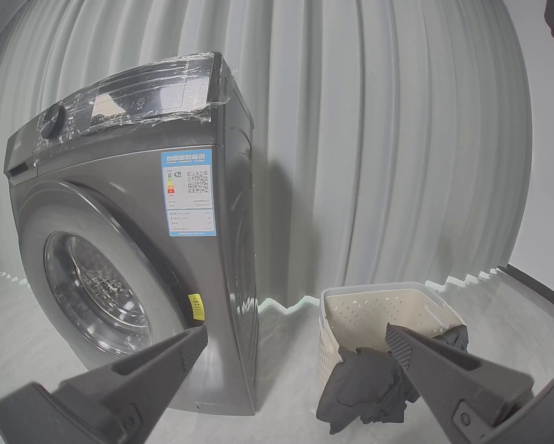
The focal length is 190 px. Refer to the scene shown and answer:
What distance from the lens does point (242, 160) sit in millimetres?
397

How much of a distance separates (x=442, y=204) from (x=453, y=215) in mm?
196

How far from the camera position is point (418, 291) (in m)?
0.52

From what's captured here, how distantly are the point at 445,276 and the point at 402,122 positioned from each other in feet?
3.28

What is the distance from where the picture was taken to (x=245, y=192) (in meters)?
0.46

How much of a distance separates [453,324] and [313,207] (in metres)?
0.69

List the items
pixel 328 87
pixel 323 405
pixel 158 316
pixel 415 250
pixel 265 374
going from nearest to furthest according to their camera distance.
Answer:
pixel 158 316 < pixel 323 405 < pixel 265 374 < pixel 328 87 < pixel 415 250

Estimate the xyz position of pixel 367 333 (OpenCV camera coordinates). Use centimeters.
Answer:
(32.4, 40.3, 58.2)

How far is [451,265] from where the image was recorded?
914 millimetres

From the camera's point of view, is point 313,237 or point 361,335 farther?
point 313,237

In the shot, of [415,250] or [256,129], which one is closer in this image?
[256,129]

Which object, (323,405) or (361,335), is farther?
(361,335)

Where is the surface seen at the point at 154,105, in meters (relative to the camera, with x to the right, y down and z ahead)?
(-0.150, -0.142, 0.191)

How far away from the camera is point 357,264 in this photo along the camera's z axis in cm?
91.3

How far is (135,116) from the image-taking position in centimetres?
19.1

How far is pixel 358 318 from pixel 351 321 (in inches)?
1.02

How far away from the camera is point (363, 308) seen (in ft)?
1.81

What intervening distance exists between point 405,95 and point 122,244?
1.14 meters

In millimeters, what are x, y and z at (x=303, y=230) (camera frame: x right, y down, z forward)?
(115, 38, 830)

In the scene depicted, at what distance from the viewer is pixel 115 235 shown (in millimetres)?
202

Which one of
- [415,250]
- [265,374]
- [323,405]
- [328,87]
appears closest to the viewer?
[323,405]

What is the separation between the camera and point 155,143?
0.687ft

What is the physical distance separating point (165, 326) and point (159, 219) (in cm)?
15.9
